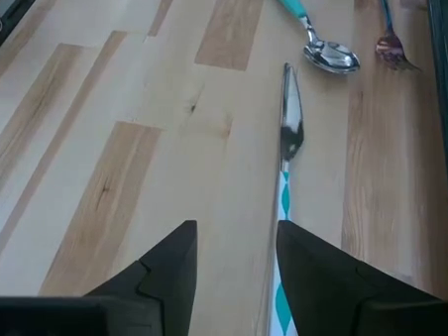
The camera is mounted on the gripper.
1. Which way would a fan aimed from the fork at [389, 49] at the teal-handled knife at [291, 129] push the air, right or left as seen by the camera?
left
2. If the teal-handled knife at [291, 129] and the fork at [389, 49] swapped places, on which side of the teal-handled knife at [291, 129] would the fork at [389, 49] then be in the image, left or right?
left
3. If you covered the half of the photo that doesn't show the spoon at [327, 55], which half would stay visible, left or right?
right
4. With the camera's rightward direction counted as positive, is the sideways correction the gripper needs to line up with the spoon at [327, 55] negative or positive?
positive
